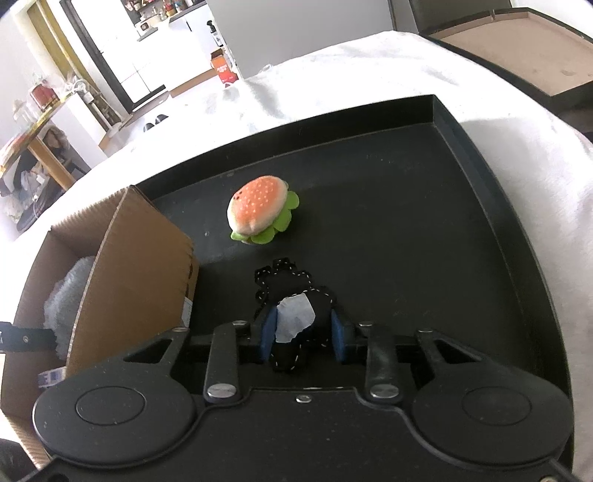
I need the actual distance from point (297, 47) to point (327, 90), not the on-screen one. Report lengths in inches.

Best guess: 42.3 in.

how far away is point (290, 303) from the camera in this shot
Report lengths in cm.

It's roughly 12.4 cm from the lens.

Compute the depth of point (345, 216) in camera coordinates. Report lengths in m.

Close to 0.194 m.

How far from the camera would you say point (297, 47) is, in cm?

About 109.9 cm from the camera.

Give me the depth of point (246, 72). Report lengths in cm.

Roughly 114.4 cm from the viewpoint.

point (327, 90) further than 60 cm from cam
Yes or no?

no

